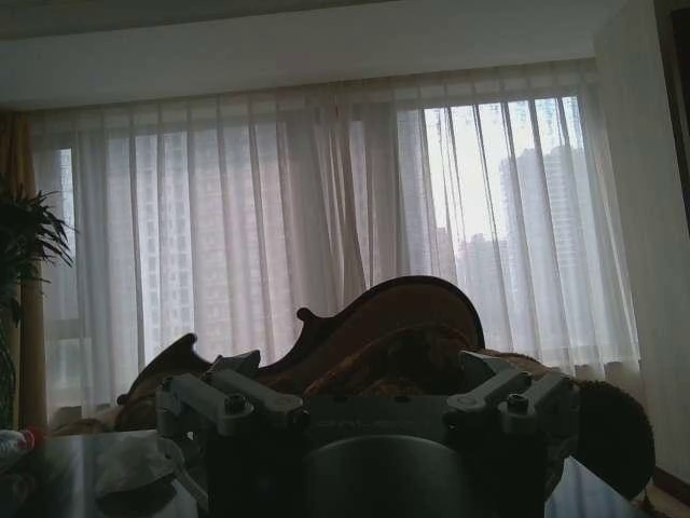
Estimate the true distance between the spot at (320,141) and the spot at (610,335). [feet]
~6.8 feet.
What's the depth to the wad at (135,465)? [feet]
~1.6 feet.
Which is at a greater distance from the camera, the spot at (320,141) or the spot at (339,387)?
The spot at (320,141).
Estimate the distance that separates the spot at (86,271) and the spot at (675,384). [feet]
~10.3 feet.
From where this photo was taken, how far away is the spot at (86,271)? [feet]
~8.4 feet.
Which of the spot at (111,222) or the spot at (675,384) is the shorter distance from the camera?
The spot at (675,384).
